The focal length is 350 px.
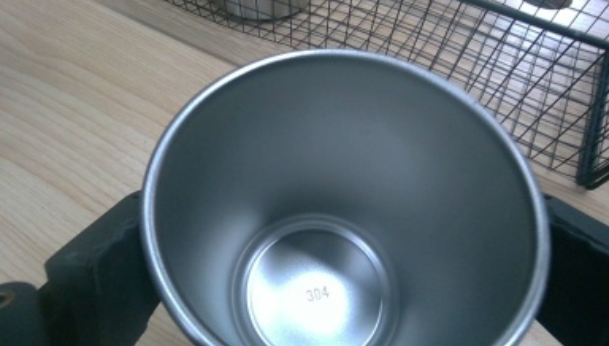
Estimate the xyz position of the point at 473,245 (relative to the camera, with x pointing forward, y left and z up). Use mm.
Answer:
(83, -41, -17)

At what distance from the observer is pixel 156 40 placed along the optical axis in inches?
10.12

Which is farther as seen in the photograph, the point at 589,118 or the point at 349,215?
the point at 589,118

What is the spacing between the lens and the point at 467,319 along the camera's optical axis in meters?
0.075

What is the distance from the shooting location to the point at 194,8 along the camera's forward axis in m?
0.279

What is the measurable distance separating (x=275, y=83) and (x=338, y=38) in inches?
7.72

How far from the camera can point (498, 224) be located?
7.7 centimetres

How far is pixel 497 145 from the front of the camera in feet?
0.255

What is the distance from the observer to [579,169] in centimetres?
20.4

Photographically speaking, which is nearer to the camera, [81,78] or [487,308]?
[487,308]

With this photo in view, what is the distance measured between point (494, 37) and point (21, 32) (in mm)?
361

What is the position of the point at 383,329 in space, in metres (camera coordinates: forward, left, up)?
(0.101, -0.023, -0.046)

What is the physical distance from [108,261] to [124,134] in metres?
0.170

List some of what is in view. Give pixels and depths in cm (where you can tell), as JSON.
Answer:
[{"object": "black wire basket", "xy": [522, 84]}, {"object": "shiny steel cup", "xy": [348, 186], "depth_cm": 11.0}]

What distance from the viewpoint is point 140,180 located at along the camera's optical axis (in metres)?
0.191

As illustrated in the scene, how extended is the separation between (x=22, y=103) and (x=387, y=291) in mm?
249

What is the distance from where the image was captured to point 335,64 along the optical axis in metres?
0.087

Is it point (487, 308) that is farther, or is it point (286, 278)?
point (286, 278)
